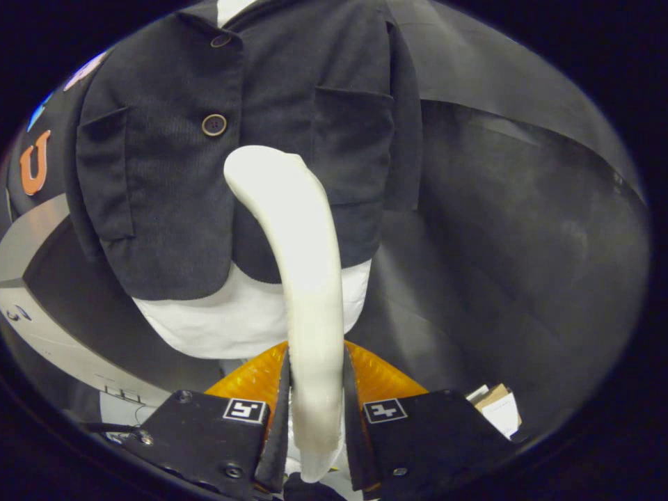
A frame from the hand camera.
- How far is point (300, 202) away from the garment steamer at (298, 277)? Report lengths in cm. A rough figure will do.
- 4 cm
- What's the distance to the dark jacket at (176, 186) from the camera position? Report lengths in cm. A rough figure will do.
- 10 cm
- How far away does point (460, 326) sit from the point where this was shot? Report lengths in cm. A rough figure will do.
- 46 cm
